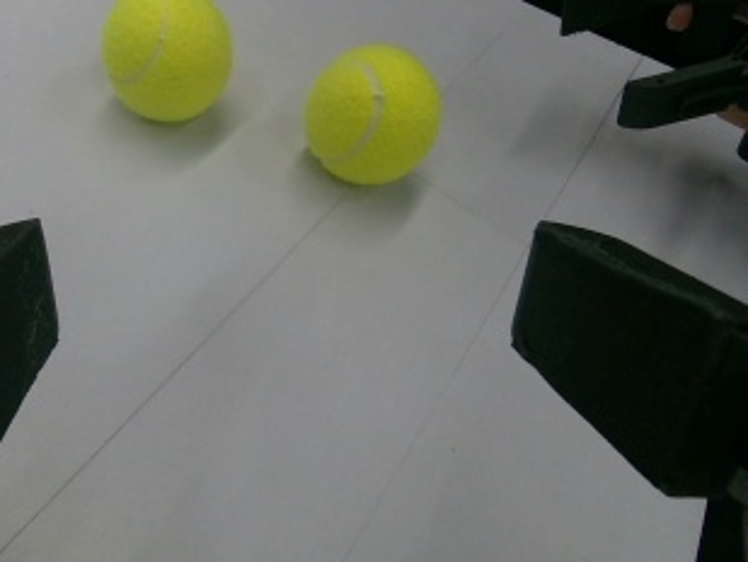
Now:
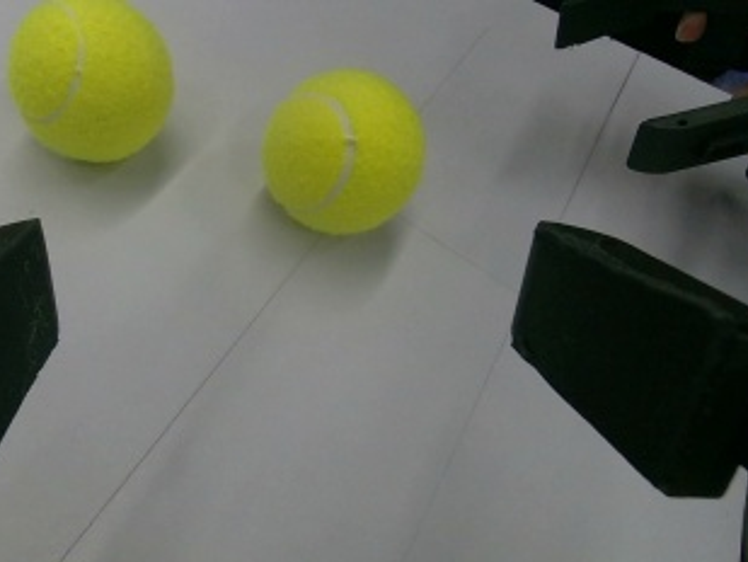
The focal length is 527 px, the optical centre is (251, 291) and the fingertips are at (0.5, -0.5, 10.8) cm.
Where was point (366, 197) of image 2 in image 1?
[390, 144]
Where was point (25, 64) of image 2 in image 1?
[119, 33]
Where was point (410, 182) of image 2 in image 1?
[428, 136]
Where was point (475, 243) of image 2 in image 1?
[485, 203]
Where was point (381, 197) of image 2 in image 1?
[403, 146]
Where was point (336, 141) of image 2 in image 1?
[366, 96]
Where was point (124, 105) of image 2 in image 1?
[194, 68]
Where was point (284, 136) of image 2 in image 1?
[323, 95]
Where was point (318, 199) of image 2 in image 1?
[349, 147]
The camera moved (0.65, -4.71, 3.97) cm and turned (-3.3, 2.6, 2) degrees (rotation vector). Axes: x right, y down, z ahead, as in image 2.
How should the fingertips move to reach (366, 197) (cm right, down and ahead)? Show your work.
Match in image 1: (390, 144)
Lens distortion: small
Corrected for the turn = (390, 144) rotated by (3.3, -2.6, -2) degrees = (361, 108)
Shift in y = 108 - 197 = -89 px
Pixels from centre = 108 - 291 = -183 px
Depth = (focal length * move down - pixels from centre * move ahead) / shift = (527 * (-4.71) - (-183) * 3.97) / (-89) = (-2482.17 - (-726.51)) / (-89) = -1755.66 / (-89) = 19.7 cm
Right of the camera = (x - centre x) * depth / focal length = (366 - 251) * 19.7 / 527 = 4.3 cm
Down from the camera = (y - centre y) * depth / focal length = (197 - 291) * 19.7 / 527 = -3.5 cm
From the fingertips = (right, down, depth) - fingertips = (4.3, -3.5, 19.7) - (0.5, -0.5, 10.8) = (3.8, -3.0, 8.9) cm
Would closing now pinch that exact spot? no
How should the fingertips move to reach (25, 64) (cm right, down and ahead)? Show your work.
Match in image 1: (119, 33)
Lens distortion: small
Corrected for the turn = (119, 33) rotated by (3.3, -2.6, -2) degrees = (79, -4)
Shift in y = -4 - 64 = -68 px
Pixels from centre = -4 - 291 = -295 px
Depth = (focal length * move down - pixels from centre * move ahead) / shift = (527 * (-4.71) - (-295) * 3.97) / (-68) = (-2482.17 - (-1171.15)) / (-68) = -1311.02 / (-68) = 19.3 cm
Right of the camera ~ -8.4 cm
Down from the camera ~ -8.4 cm
From the fingertips = (right, down, depth) - fingertips = (-8.4, -8.4, 19.3) - (0.5, -0.5, 10.8) = (-8.9, -7.9, 8.5) cm
Would closing now pinch that exact spot? no
